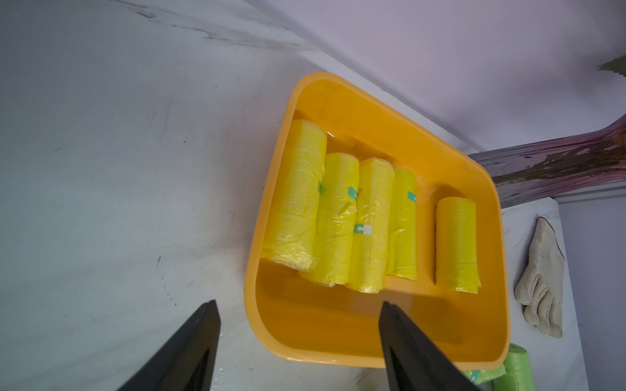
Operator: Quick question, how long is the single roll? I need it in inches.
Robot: 5.0 inches
